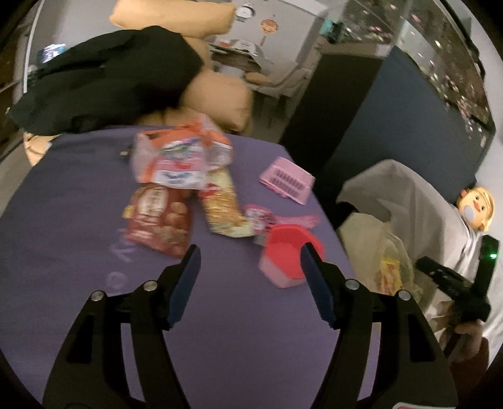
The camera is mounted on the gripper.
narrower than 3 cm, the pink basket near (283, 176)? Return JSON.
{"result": false}

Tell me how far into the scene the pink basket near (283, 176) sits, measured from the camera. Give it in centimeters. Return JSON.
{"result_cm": 29.6}

